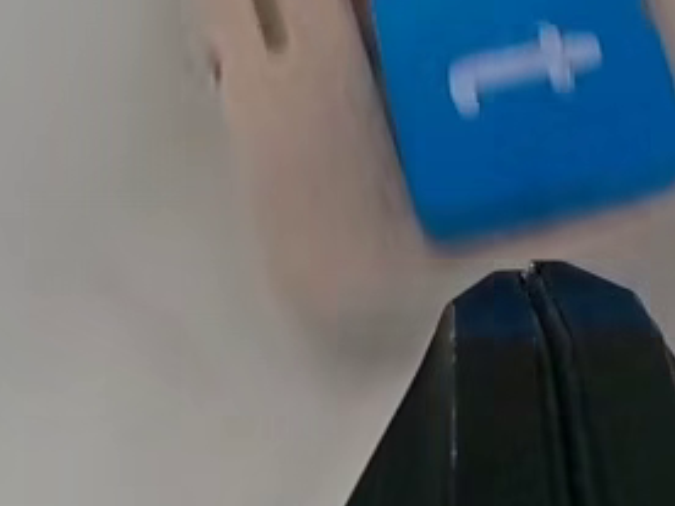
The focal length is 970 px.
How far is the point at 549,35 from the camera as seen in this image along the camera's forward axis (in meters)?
0.110

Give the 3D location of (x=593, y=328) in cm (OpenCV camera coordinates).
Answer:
(2.0, 0.6, 7.5)

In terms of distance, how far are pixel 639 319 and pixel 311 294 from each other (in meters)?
0.049

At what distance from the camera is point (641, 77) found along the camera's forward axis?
10.8 centimetres

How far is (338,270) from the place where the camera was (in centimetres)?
11.8

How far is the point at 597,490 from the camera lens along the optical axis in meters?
0.062

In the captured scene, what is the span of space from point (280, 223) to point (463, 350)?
4.9 cm

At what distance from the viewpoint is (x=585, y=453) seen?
0.064 metres

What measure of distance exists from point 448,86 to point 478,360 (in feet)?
0.152

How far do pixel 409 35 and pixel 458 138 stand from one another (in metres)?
0.014

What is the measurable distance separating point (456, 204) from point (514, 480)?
50 millimetres

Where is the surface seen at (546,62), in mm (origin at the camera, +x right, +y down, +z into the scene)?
(24, -22, 109)

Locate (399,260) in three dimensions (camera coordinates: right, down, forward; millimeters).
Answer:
(8, 1, 116)

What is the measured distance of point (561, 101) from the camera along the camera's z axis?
109mm

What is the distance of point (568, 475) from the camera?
0.210ft

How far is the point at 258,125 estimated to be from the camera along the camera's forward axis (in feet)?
0.401

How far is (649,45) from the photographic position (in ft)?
0.357
